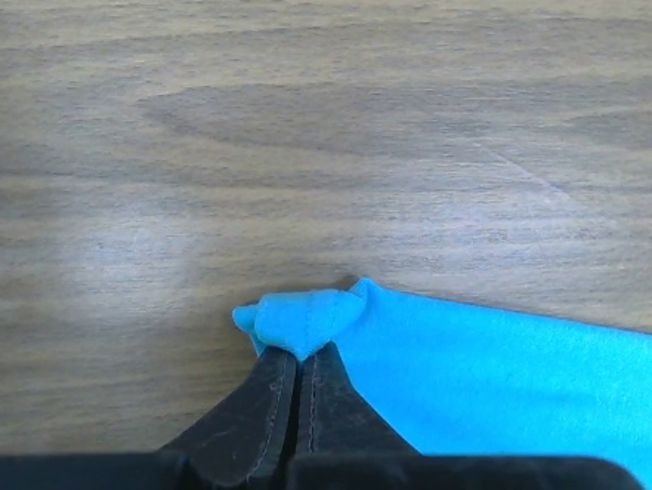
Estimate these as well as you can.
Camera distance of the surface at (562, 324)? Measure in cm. 16.1 cm
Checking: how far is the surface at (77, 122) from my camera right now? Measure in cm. 14.2 cm
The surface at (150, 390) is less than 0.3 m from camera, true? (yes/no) yes
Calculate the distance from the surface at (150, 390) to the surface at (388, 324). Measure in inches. 2.5 in
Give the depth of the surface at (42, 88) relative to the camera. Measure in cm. 14.1 cm
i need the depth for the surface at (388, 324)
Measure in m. 0.152 m
